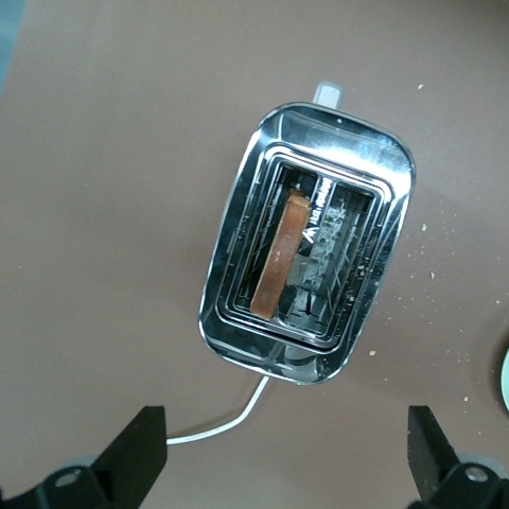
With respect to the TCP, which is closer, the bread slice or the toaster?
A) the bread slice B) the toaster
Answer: A)
